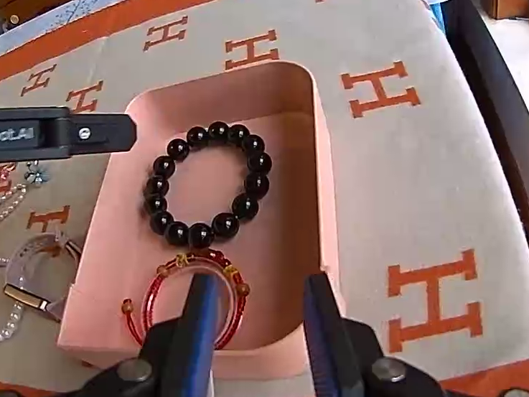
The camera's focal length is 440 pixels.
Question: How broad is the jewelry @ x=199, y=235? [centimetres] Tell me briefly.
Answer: The real width of the jewelry @ x=199, y=235 is roughly 8.5 centimetres.

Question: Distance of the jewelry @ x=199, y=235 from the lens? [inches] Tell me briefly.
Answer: The estimated depth of the jewelry @ x=199, y=235 from the camera is 9.6 inches.

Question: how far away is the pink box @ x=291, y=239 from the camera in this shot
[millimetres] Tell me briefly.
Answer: From the lens, the pink box @ x=291, y=239 is about 237 millimetres away.

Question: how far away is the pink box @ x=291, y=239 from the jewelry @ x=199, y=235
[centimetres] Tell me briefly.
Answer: The real-world distance between the jewelry @ x=199, y=235 and the pink box @ x=291, y=239 is approximately 5.2 centimetres.

